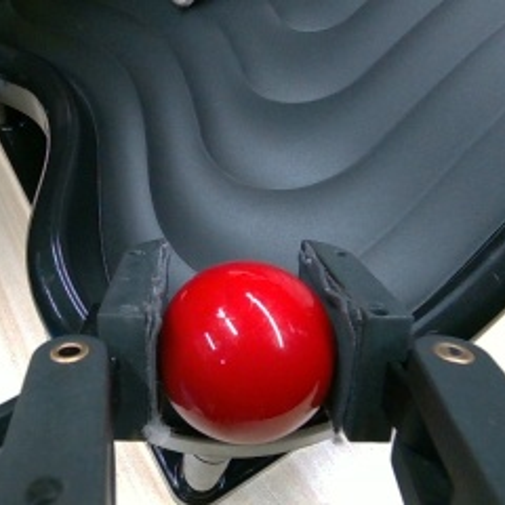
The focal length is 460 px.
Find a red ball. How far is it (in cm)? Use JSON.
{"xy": [247, 344], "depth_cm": 7.8}
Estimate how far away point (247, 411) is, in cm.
7.6
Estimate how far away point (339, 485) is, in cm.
19.5
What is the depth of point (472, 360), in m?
0.068
